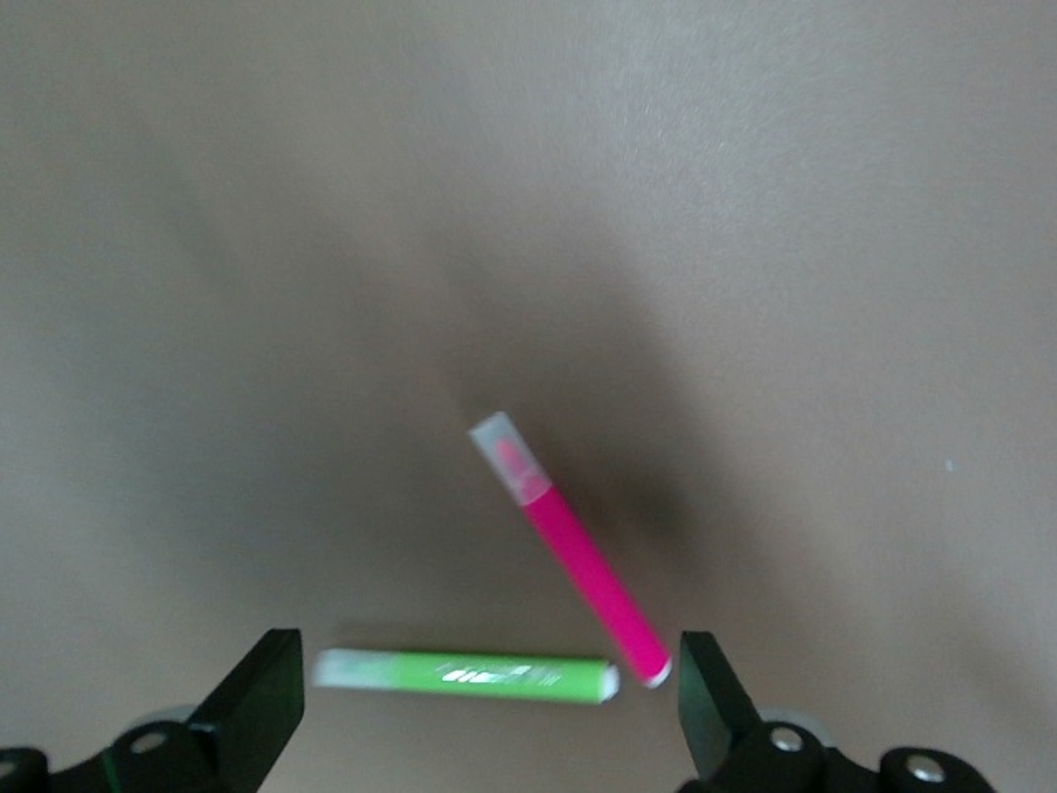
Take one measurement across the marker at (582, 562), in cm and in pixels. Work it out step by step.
True size ≈ 12.8 cm
Opposite edges: (484, 420), (663, 680)
Apparent size = √((663 - 484)² + (680 - 420)²) = 316 px
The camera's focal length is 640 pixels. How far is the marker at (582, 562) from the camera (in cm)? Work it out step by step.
Depth = focal length × true size / apparent size = 640 × 12.8 / 316 = 25.9 cm
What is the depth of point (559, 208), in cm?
22.0
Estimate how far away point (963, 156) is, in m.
0.199
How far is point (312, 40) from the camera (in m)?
0.215
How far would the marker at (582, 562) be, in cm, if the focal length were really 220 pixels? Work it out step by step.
Depth = focal length × true size / apparent size = 220 × 12.8 / 316 = 8.9 cm
